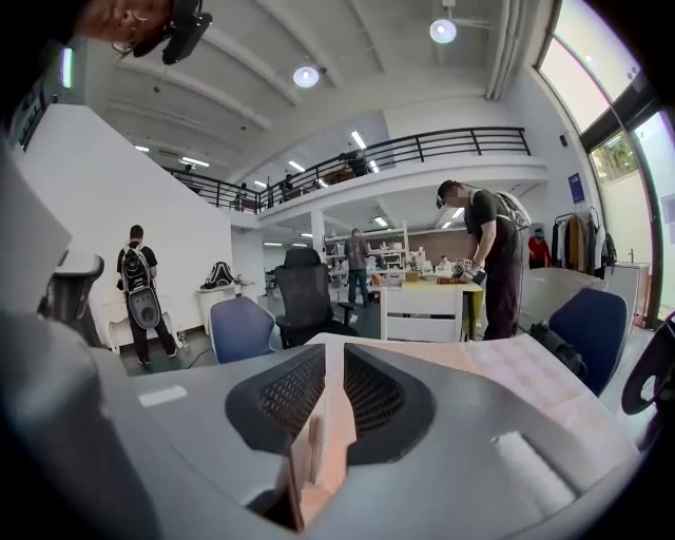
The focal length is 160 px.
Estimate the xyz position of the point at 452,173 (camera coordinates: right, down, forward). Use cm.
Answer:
(222.6, -179.4, 238.6)

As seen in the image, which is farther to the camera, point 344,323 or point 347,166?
point 347,166

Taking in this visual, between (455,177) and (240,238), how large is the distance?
6.60 metres

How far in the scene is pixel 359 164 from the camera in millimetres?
3541

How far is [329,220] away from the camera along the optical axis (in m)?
4.86

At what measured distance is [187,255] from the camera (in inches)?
77.64

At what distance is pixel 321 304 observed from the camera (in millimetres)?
1445

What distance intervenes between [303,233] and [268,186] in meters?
2.21

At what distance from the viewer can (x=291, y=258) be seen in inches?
55.16

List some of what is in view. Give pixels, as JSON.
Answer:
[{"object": "person", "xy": [485, 259]}, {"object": "thin tan sheet", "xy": [309, 458]}, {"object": "pink cloth", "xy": [527, 368]}]

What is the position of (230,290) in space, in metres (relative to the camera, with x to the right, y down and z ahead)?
(-2.026, 0.445, 2.720)

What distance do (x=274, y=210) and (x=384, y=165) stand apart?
10.510 ft

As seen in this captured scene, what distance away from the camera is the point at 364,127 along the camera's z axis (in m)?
4.18

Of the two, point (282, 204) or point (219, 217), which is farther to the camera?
point (282, 204)

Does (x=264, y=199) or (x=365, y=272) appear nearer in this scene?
(x=365, y=272)

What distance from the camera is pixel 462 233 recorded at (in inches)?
208.40

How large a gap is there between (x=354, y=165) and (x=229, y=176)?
579.2 cm

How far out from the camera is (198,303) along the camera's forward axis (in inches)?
82.72
